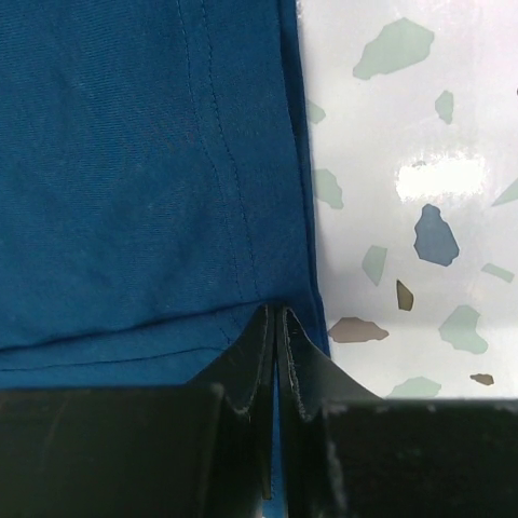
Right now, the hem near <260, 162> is 5cm from the gripper tips.
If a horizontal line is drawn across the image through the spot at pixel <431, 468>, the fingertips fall above it.
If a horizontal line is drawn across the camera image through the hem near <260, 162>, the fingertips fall below it.
